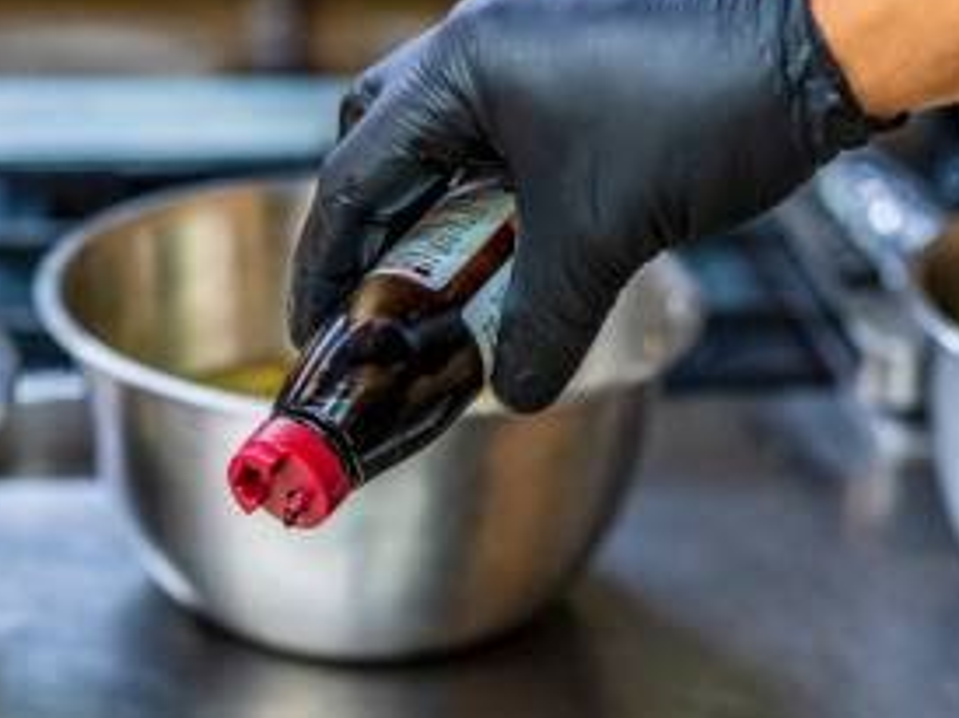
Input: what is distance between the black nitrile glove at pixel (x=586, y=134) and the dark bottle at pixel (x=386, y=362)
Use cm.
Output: ~8.7 centimeters
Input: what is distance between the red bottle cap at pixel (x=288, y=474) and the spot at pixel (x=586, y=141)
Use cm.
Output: ~13.6 centimeters
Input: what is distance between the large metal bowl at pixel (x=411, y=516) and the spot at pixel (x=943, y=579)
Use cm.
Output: ~25.0 centimeters
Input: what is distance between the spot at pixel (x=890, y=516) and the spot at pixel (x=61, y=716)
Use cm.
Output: ~35.8 centimeters
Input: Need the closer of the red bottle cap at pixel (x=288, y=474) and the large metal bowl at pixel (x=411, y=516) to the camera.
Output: The nearer one is the red bottle cap.
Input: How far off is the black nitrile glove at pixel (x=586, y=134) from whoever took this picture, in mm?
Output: Roughly 1155 millimeters from the viewpoint.
